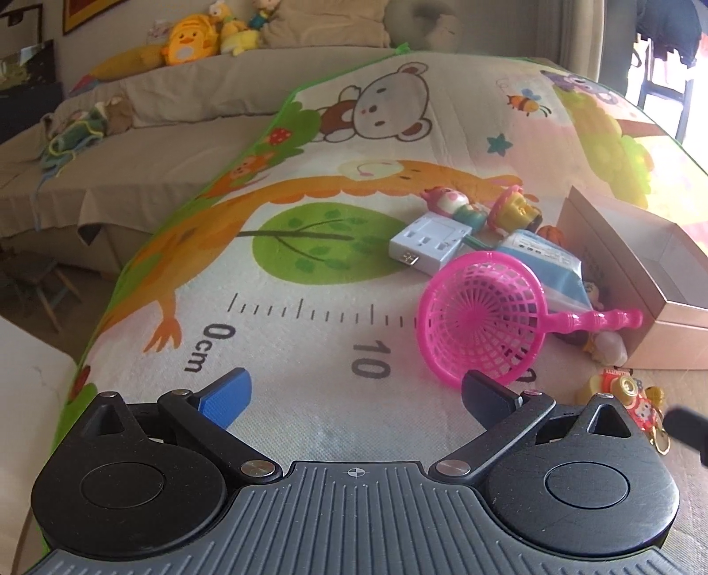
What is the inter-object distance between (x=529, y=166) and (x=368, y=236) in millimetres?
362

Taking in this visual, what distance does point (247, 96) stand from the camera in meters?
1.078

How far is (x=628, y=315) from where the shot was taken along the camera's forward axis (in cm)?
16.7

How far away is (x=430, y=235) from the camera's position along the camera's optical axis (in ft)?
0.934

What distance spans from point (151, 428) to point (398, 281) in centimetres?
20.9

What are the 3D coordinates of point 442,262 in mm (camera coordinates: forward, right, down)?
(260, 70, -24)

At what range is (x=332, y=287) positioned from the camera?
0.830ft

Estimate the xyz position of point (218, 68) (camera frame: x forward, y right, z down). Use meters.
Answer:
(1.020, -0.547, -0.896)

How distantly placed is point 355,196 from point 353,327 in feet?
0.664

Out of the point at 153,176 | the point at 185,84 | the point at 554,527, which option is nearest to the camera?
the point at 554,527

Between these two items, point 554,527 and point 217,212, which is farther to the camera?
point 217,212

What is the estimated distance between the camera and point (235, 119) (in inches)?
41.83

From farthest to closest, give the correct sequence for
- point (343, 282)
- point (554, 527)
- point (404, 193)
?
point (404, 193), point (343, 282), point (554, 527)

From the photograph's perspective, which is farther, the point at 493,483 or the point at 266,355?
the point at 266,355

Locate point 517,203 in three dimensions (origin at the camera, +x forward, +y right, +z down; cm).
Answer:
(30.1, 16.5, -9.0)

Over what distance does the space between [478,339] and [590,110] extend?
56.1cm

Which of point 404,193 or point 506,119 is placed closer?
point 404,193

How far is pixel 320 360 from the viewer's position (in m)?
0.199

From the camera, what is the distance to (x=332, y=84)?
682 millimetres

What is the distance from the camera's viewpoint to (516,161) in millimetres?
485

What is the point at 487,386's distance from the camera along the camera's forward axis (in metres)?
0.112

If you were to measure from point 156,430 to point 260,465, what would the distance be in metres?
0.048

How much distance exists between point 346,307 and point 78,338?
103.0 centimetres
